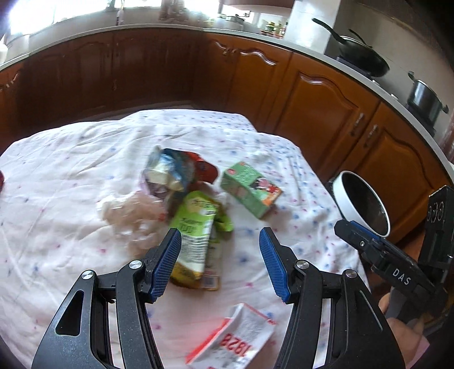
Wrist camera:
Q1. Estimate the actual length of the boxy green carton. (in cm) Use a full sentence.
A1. The maximum extent of the boxy green carton is roughly 8.4 cm.

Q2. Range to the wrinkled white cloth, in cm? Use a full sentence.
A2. The estimated depth of the wrinkled white cloth from the camera is 21.8 cm.

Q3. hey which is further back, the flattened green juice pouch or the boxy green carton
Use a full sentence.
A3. Out of the flattened green juice pouch and the boxy green carton, the one further from the camera is the boxy green carton.

